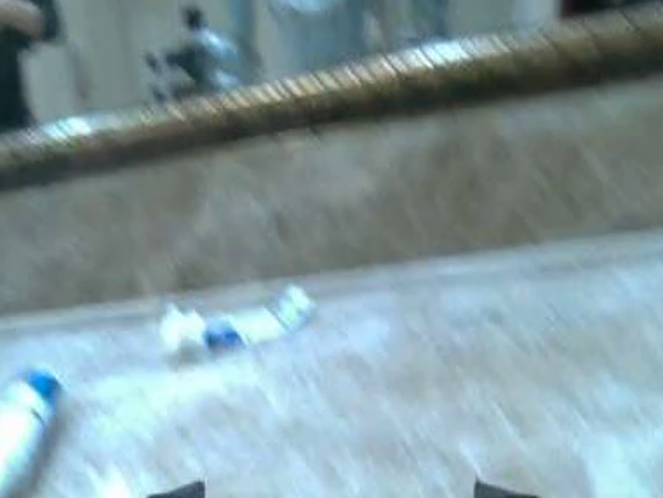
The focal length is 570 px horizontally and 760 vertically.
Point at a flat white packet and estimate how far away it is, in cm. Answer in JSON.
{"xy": [239, 323], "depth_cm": 60.9}
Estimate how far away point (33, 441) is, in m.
0.433
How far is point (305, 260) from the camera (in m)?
0.678
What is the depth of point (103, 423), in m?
0.488
